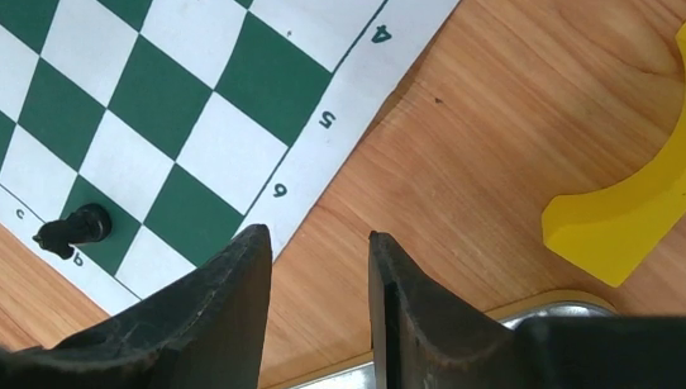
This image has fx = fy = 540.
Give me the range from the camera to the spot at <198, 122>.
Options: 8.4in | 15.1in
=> 8.4in
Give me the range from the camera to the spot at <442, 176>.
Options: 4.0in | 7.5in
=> 7.5in
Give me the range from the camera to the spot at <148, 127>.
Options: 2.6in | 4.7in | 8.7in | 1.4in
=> 8.7in
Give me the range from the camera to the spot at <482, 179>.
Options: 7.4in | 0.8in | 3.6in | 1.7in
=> 7.4in
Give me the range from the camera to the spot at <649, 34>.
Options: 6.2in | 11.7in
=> 6.2in
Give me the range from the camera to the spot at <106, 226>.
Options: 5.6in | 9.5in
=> 9.5in
